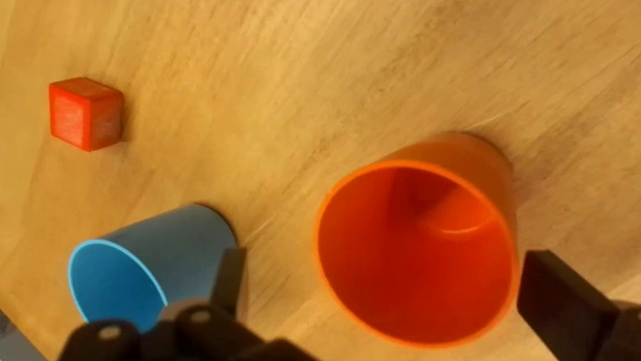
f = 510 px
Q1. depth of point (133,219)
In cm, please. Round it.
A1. 37 cm

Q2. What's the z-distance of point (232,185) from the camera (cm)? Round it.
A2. 32 cm

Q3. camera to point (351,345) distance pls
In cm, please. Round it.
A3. 32 cm

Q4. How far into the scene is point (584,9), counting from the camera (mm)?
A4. 215 mm

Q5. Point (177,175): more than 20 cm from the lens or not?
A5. yep

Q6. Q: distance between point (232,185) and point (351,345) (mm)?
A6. 127 mm

